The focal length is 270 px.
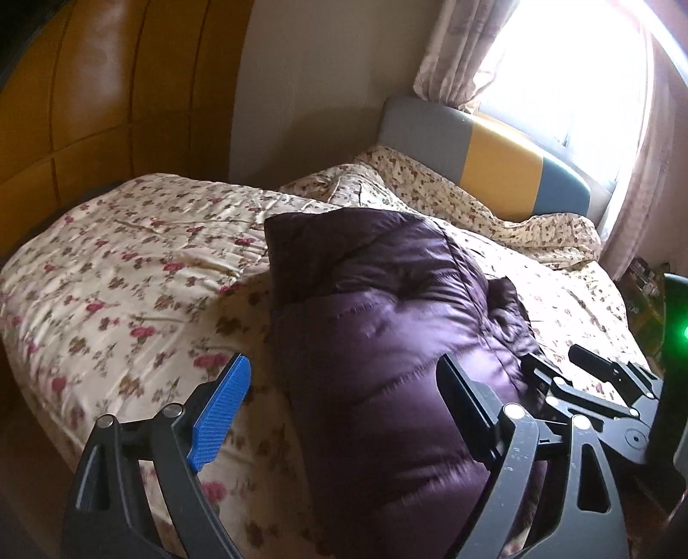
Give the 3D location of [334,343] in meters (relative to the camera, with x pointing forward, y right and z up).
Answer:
(0.168, -0.006, -0.035)

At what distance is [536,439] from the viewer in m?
0.052

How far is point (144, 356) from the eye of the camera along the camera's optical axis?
0.638ft

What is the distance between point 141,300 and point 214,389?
0.255 meters

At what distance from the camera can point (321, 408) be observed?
148 millimetres

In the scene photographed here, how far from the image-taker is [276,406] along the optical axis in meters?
0.192

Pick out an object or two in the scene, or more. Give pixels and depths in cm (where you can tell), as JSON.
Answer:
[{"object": "brown wooden wardrobe", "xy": [99, 98]}, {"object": "purple puffer jacket", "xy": [387, 327], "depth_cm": 16.4}]

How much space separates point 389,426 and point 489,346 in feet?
0.326

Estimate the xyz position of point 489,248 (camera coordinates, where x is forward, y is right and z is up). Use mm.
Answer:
(664, 412, 111)

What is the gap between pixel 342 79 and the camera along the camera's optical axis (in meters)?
1.075

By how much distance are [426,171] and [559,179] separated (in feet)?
2.247

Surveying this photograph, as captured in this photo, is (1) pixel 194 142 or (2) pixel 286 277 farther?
(1) pixel 194 142

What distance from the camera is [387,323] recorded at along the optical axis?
166mm

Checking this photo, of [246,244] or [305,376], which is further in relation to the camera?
[246,244]

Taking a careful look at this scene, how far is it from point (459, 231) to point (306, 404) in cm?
70.5

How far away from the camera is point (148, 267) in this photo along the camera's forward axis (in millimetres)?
293

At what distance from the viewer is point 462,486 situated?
0.092m

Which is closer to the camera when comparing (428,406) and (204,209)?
(428,406)
